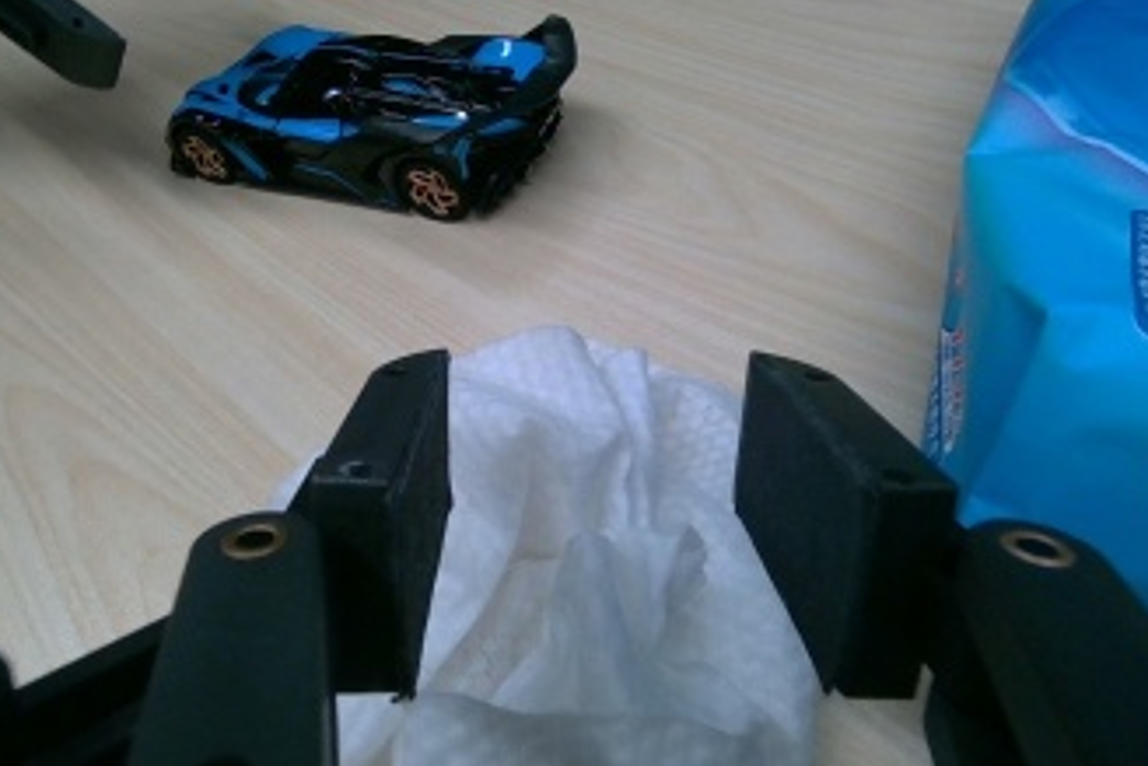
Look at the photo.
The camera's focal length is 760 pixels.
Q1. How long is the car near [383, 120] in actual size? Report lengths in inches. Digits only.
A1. 5.3

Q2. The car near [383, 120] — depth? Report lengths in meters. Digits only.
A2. 0.226

